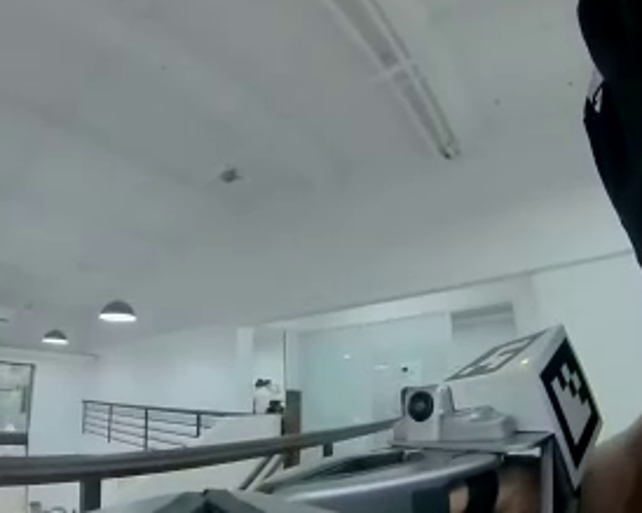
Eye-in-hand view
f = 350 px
> What's nearer the camera in this picture, point 383,69 or point 87,443?
point 383,69
> Hey, which is nearer the camera, point 441,301 or point 282,366?
point 441,301
> Could you estimate how far point 261,275 is from the camera (feet)? Just the number.
14.8
> In this picture, how far from the camera is point 460,26 (feet)? Just the number.
7.9
> Work out how far point 284,256 is from the camera's viewpoint. I need it in feet. Just the number.
14.4
